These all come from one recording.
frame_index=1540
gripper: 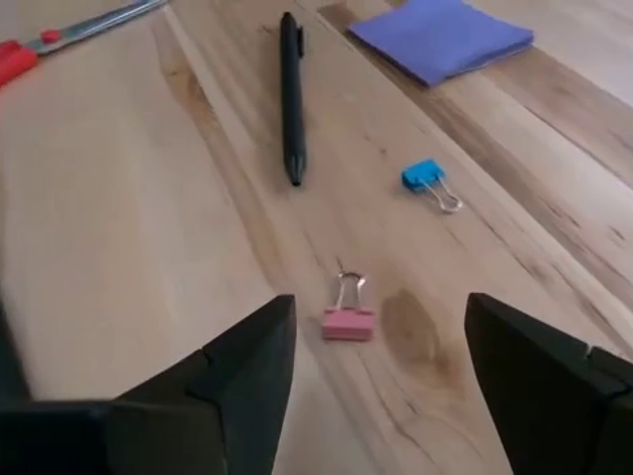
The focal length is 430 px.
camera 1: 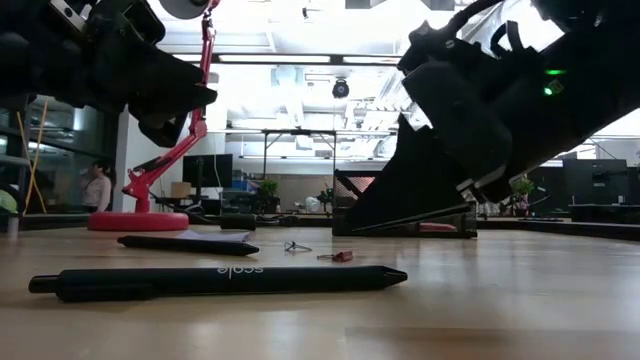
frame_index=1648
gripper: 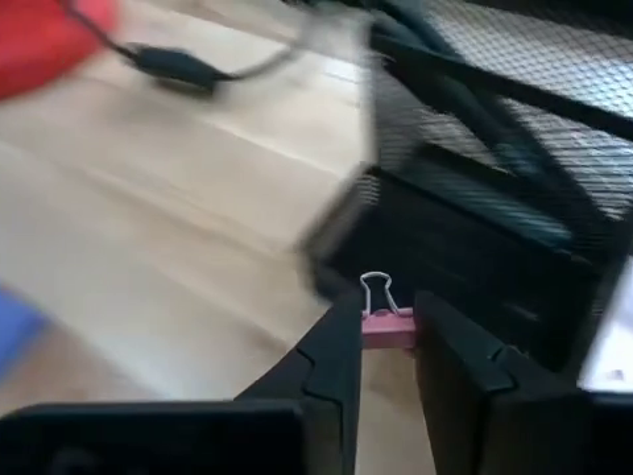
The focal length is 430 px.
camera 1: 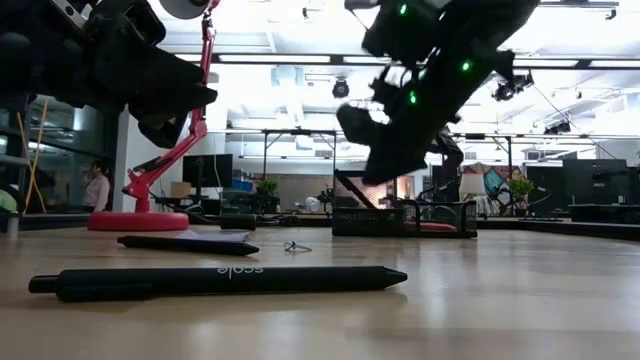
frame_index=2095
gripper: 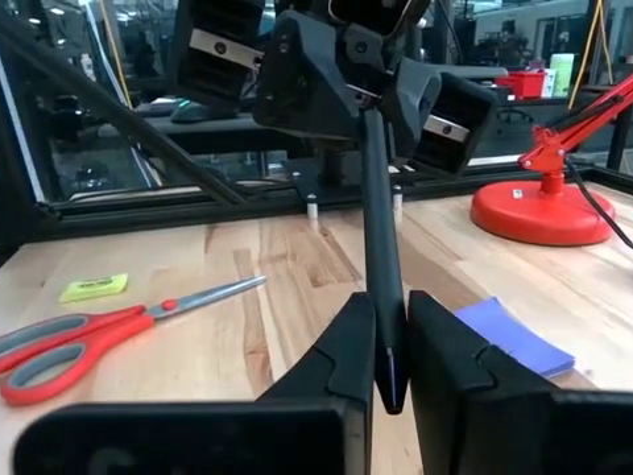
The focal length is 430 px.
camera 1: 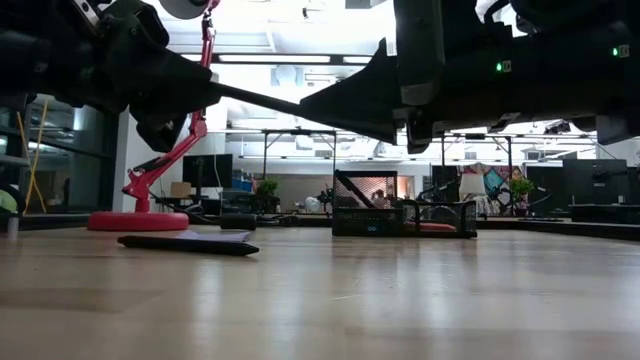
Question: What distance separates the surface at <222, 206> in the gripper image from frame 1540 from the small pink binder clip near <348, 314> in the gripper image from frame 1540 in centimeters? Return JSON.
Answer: {"value_cm": 7.0}

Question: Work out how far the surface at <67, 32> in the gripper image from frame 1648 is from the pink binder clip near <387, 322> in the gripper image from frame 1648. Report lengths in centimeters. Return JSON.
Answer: {"value_cm": 33.2}

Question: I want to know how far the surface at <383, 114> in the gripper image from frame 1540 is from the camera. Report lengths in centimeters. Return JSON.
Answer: {"value_cm": 20.0}

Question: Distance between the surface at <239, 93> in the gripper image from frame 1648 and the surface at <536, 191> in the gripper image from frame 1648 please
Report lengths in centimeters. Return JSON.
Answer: {"value_cm": 20.6}

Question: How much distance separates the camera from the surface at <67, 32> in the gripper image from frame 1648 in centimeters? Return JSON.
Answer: {"value_cm": 31.6}

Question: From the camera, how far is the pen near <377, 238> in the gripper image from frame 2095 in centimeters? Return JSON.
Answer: {"value_cm": 10.9}

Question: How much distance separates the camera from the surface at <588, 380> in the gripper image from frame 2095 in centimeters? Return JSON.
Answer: {"value_cm": 23.5}

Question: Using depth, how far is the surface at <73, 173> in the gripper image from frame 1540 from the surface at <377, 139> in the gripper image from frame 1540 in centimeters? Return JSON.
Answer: {"value_cm": 13.3}

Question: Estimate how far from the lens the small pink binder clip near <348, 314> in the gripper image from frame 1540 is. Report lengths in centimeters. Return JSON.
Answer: {"value_cm": 13.3}

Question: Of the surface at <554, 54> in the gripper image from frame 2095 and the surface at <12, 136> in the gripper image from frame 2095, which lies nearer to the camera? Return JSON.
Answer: {"value": "surface at <12, 136> in the gripper image from frame 2095"}

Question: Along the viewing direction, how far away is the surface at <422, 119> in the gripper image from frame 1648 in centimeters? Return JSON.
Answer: {"value_cm": 16.0}

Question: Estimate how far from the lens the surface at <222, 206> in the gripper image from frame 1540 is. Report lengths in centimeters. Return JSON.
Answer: {"value_cm": 17.1}

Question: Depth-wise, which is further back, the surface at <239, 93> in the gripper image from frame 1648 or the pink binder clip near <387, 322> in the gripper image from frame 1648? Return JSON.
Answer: {"value": "surface at <239, 93> in the gripper image from frame 1648"}

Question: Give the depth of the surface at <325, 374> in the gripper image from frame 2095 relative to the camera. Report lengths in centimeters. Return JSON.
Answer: {"value_cm": 6.5}

